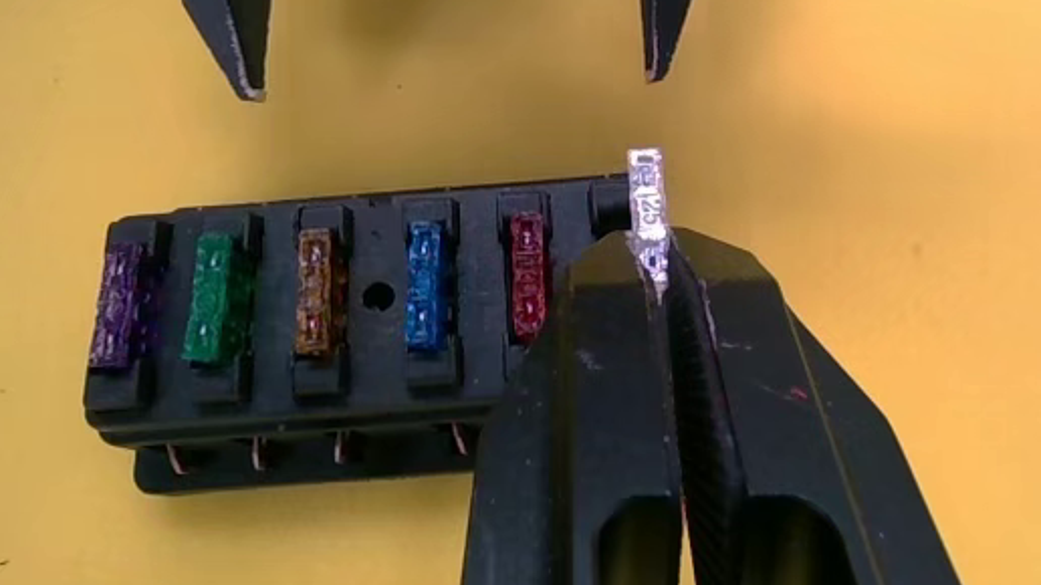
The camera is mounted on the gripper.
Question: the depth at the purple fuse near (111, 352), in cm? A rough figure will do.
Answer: about 11 centimeters

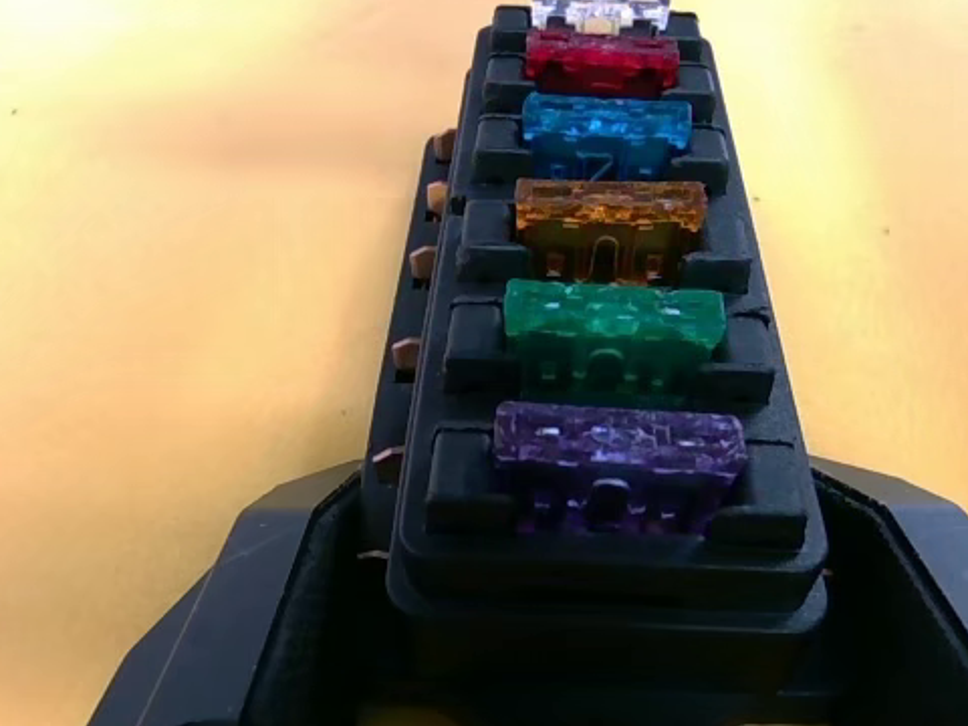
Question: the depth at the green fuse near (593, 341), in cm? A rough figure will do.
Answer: about 7 centimeters

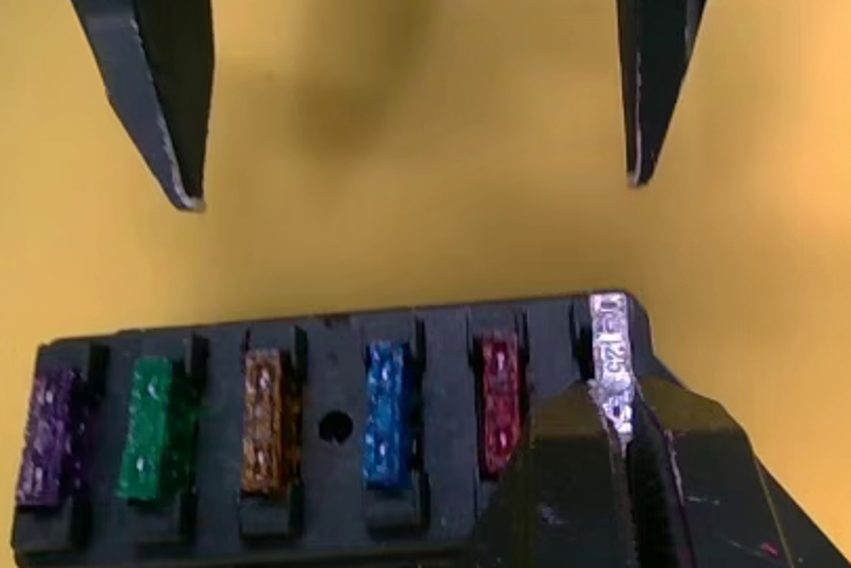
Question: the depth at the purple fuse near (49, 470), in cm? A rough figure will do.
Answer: about 11 centimeters

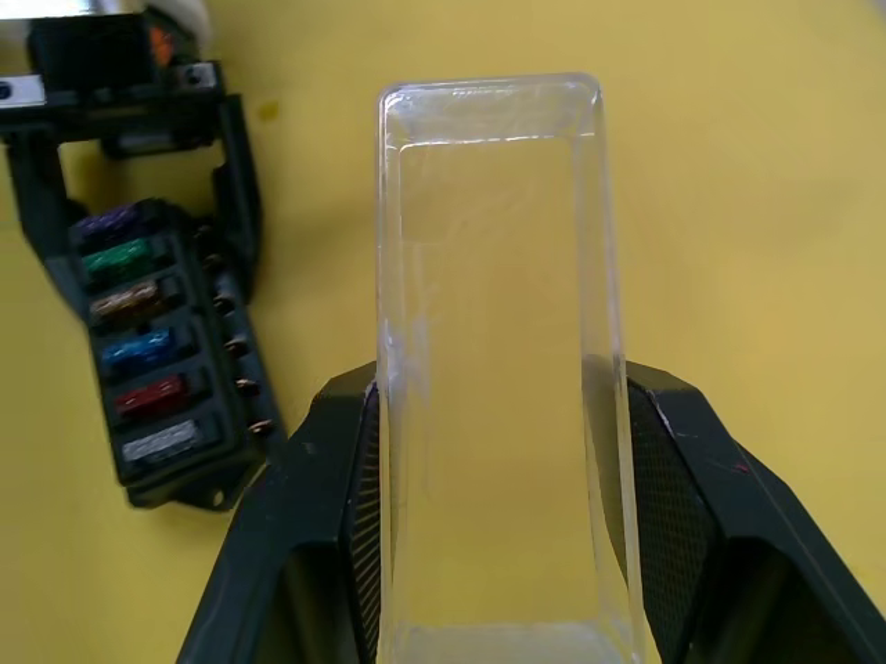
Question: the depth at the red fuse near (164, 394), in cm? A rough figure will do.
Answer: about 15 centimeters

